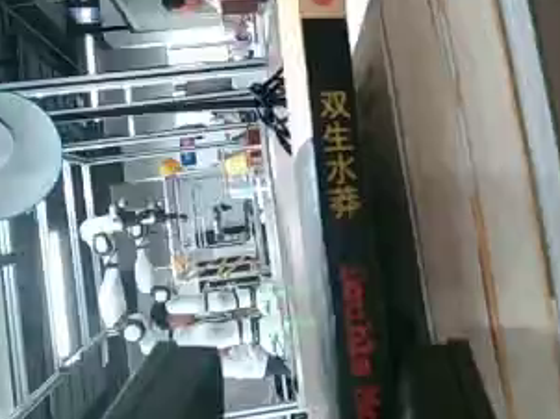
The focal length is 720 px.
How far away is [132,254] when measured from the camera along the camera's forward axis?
346.2 cm

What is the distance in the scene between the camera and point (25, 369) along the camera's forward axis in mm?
4737

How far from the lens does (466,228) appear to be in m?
0.19

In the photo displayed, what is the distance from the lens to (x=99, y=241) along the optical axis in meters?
3.39

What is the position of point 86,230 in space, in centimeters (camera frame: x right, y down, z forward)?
(-87.0, 9.0, 338.5)

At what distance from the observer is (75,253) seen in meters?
5.16

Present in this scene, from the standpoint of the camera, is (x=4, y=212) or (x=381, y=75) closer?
(x=381, y=75)

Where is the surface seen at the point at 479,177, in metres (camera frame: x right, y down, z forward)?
(0.054, -0.009, 0.192)

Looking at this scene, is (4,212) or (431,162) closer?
(431,162)

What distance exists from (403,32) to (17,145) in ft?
1.75

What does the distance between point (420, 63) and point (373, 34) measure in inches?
0.67

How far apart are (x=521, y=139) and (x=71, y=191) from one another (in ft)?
16.97

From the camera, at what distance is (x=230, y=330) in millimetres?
3596

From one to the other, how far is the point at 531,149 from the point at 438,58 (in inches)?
1.42

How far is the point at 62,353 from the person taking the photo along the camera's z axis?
513.4cm

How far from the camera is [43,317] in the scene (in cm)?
504.1

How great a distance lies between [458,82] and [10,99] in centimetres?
54.7

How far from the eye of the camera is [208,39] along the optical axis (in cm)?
540.6

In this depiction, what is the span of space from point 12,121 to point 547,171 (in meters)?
0.56

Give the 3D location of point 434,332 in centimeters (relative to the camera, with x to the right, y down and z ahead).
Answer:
(4.1, 3.2, 18.7)
